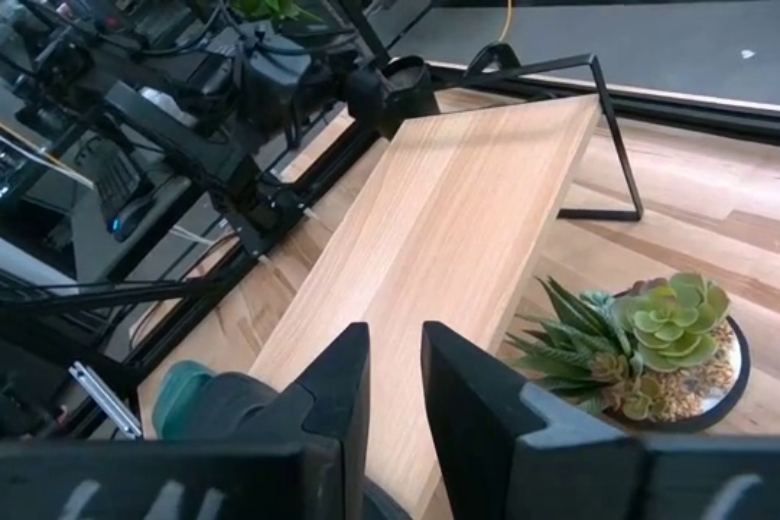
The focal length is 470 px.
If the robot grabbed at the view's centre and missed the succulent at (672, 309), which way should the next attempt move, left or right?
Right.
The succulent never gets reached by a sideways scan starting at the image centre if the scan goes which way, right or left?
Left.
